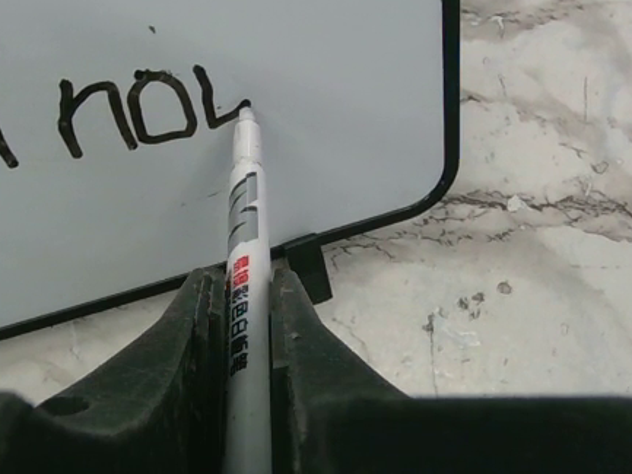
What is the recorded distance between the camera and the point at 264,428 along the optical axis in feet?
0.346

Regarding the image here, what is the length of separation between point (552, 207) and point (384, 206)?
3.50 inches

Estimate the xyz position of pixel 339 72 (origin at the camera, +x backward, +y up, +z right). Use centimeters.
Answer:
(-19.3, 5.1, 0.7)

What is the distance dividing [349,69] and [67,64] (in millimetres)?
83

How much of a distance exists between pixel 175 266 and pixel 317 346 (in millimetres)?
136

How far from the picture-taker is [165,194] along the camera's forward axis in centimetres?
20.5

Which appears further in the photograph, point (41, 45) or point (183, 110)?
point (183, 110)

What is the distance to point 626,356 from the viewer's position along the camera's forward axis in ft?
0.870

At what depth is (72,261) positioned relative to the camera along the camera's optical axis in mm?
211

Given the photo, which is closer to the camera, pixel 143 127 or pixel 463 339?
pixel 143 127

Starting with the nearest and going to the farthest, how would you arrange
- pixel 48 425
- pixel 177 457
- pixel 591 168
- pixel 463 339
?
1. pixel 48 425
2. pixel 177 457
3. pixel 463 339
4. pixel 591 168

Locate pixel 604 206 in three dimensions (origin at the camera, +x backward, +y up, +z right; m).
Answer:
(-0.281, 0.014, 0.124)

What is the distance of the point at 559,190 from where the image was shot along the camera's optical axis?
28.1cm

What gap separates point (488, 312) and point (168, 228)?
0.441ft

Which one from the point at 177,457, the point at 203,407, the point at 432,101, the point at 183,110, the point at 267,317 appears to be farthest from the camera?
the point at 432,101

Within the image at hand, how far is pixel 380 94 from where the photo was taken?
202 mm

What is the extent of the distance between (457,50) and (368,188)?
55mm

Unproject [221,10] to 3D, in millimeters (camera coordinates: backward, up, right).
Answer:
(-171, 62, -26)

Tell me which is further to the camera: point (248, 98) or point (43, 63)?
point (248, 98)

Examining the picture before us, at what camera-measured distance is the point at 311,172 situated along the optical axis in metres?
0.215

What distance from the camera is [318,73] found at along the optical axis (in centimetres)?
19.2

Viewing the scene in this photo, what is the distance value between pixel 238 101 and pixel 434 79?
6.4 centimetres

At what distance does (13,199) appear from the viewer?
0.624 ft
